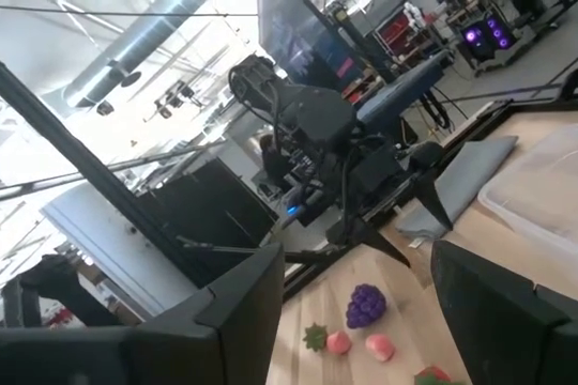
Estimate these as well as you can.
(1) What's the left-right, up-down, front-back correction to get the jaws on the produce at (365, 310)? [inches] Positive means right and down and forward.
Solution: +1.6, +10.0, +11.3
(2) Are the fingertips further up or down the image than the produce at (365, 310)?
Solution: up
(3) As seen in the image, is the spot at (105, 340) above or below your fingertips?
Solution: below
